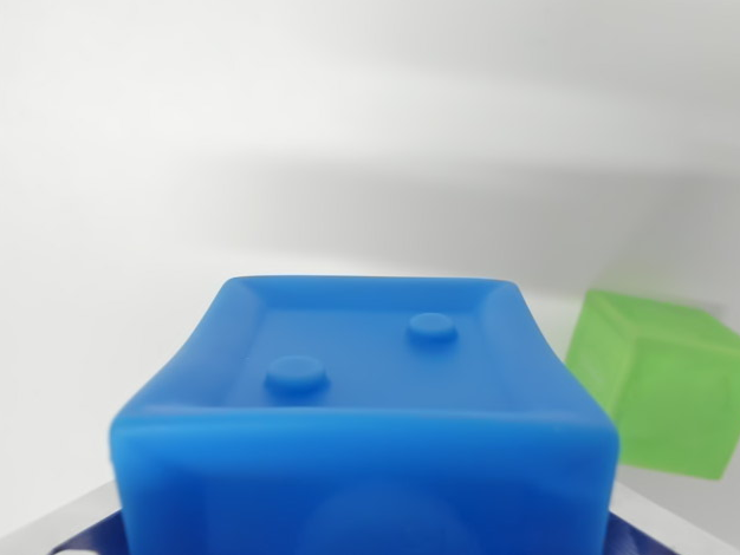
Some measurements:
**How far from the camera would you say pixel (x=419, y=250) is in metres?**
Pixel (x=419, y=250) lies at roughly 0.261 m from the camera.

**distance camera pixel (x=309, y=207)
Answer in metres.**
Measured from the camera, pixel (x=309, y=207) is 0.257 m away.

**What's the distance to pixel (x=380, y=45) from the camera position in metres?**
Relative to the camera, pixel (x=380, y=45) sits at a depth of 0.238 m.

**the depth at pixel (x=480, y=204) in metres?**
In camera coordinates, pixel (x=480, y=204) has a depth of 0.255 m.

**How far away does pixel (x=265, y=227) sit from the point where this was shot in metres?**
From the viewpoint of this photo, pixel (x=265, y=227) is 0.260 m away.

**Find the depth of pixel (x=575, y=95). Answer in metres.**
The picture puts pixel (x=575, y=95) at a depth of 0.241 m.

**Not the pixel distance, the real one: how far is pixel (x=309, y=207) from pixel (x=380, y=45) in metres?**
The actual distance between pixel (x=309, y=207) and pixel (x=380, y=45) is close to 0.071 m.

